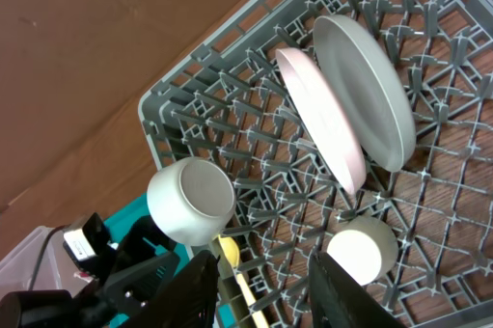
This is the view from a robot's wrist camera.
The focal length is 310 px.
how much left or right till im lined up with the cup at (181, 196)
Report lengths in inches. Use a full sentence.
Answer: The sideways correction needed to align the end effector with the cup at (181, 196) is 4 inches left.
What is the depth gap between the gripper fingertips and the cup at (181, 196), along the approach direction only (inches)? Use a full sentence.
Answer: Only counting the approach direction, the cup at (181, 196) is forward of the fingertip plane by 9 inches.
